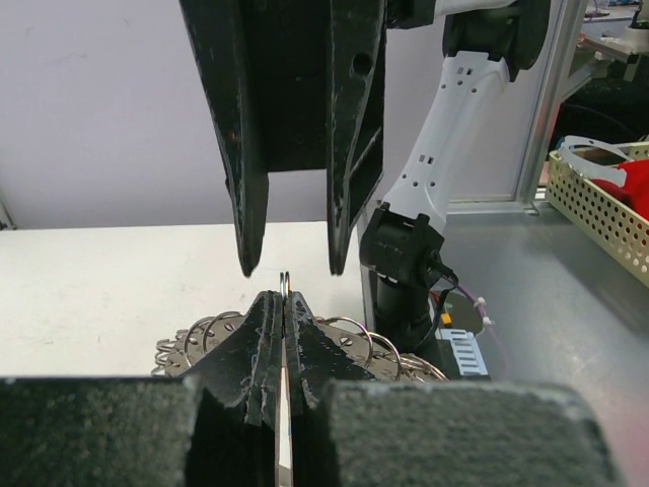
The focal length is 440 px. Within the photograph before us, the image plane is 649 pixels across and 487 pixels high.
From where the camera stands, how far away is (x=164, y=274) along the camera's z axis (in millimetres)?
658

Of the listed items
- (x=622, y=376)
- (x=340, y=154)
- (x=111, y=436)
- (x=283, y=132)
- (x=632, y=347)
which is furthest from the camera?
(x=632, y=347)

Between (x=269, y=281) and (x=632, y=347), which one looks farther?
(x=269, y=281)

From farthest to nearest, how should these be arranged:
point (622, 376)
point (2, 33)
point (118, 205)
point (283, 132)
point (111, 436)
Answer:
point (118, 205)
point (2, 33)
point (622, 376)
point (283, 132)
point (111, 436)

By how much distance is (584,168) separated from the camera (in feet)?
2.276

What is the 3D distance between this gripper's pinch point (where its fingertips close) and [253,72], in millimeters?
110

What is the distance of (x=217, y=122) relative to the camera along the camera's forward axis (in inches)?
6.96

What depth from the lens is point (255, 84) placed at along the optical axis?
199 millimetres

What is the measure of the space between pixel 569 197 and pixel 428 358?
1.318 feet

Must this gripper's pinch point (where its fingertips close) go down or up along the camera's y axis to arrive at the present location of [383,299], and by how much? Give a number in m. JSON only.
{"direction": "down", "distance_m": 0.047}

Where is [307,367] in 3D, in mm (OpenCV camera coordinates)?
(-3, 23, 83)

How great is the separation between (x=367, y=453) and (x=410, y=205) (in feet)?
1.517

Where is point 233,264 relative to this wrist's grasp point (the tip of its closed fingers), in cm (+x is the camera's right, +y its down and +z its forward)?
(-12.7, 1.3, 52.5)

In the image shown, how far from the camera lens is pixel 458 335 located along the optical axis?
0.546 metres

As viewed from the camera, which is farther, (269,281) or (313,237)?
(313,237)

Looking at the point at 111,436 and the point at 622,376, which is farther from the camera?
the point at 622,376

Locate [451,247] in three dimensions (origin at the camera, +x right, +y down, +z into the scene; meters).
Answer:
(0.196, 0.006, 0.702)

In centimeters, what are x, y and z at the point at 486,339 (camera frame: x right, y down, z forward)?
(19.2, 11.5, 54.1)

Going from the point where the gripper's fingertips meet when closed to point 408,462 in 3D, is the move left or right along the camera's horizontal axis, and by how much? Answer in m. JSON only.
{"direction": "right", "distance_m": 0.020}

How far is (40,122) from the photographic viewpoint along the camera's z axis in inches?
28.98

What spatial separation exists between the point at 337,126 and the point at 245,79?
0.044m

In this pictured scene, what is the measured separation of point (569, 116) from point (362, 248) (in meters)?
2.230

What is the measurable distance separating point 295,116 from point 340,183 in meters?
0.058

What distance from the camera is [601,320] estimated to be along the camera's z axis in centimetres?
55.9

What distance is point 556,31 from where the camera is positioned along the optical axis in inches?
25.42

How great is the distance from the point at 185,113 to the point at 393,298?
47.6 centimetres

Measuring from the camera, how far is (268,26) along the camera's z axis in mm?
186
